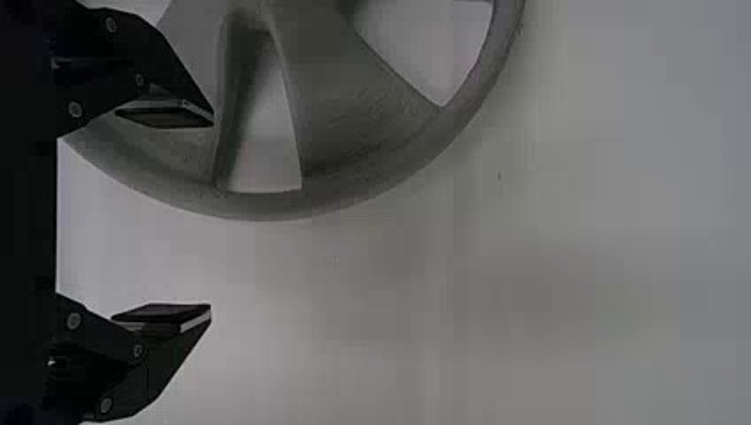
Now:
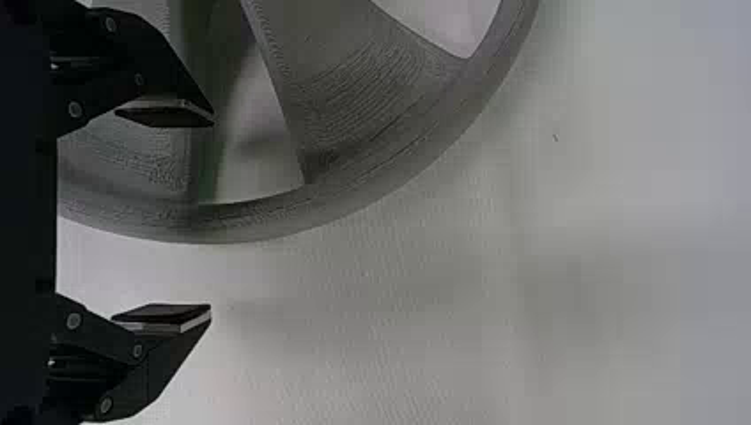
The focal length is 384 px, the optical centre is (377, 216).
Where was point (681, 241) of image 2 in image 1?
[581, 271]
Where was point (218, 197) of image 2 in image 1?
[232, 182]
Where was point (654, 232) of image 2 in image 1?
[562, 261]
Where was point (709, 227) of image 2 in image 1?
[604, 264]
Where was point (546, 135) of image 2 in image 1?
[493, 172]
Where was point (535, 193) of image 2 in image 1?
[477, 217]
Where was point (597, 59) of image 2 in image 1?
[546, 117]
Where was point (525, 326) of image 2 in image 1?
[450, 317]
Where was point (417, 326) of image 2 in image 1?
[368, 305]
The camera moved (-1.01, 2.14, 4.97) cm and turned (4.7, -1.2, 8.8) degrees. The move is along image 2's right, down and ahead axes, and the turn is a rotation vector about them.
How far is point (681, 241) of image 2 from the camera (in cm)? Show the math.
Match in image 1: (581, 271)
Lens distortion: small
Corrected for the turn = (581, 271) rotated by (-4.7, 1.2, -8.8) degrees = (603, 271)
Disparity in x = 603 − 681 = -78 px
Pixels from centre = 603 − 377 = 226 px
Depth = (focal length × move right − pixels from centre × move ahead) ÷ disparity = (384 × (-1.01) − 226 × 4.97) ÷ (-78) = (-387.84 − 1123.22) ÷ (-78) = -1511.06 ÷ (-78) = 19.4 cm
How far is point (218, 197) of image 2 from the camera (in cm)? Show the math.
Match in image 1: (232, 182)
Lens distortion: small
Corrected for the turn = (232, 182) rotated by (-4.7, 1.2, -8.8) degrees = (240, 235)
Disparity in y = 235 − 197 = 38 px
Pixels from centre = 235 − 216 = 19 px
Depth = (focal length × move down − pixels from centre × move ahead) ÷ disparity = (384 × 2.14 − 19 × 4.97) ÷ 38 = (821.76 − 94.43) ÷ 38 = 727.33 ÷ 38 = 19.1 cm
